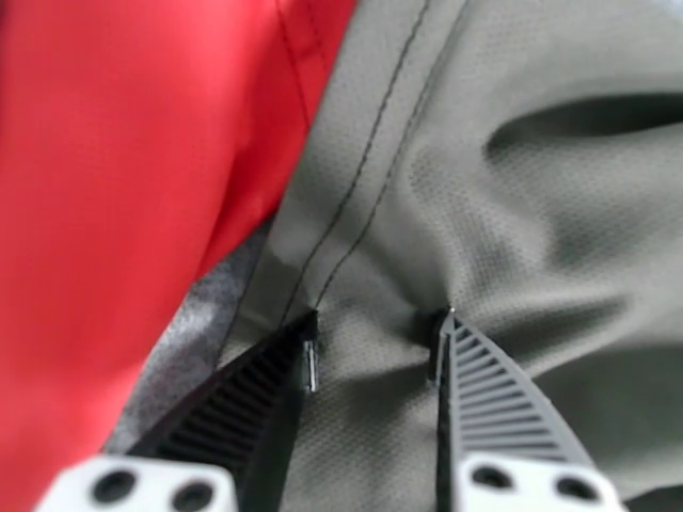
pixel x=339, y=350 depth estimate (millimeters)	133
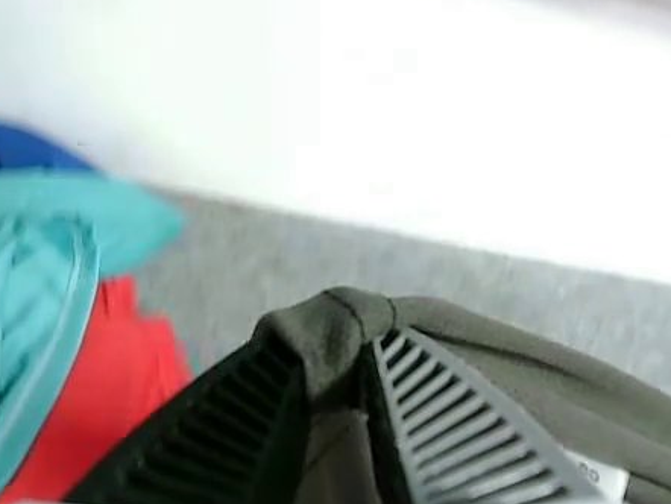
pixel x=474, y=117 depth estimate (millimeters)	486
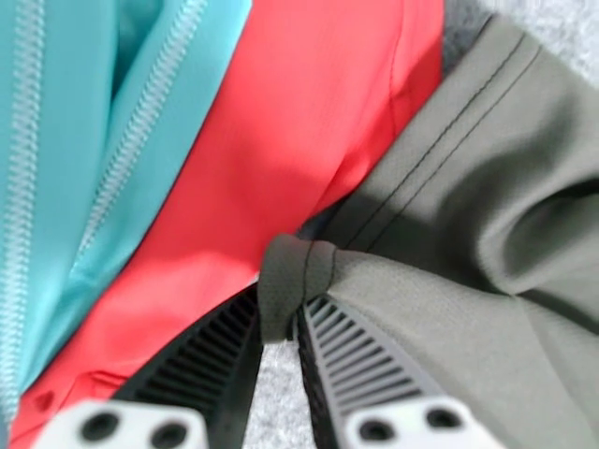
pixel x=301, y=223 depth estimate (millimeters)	138
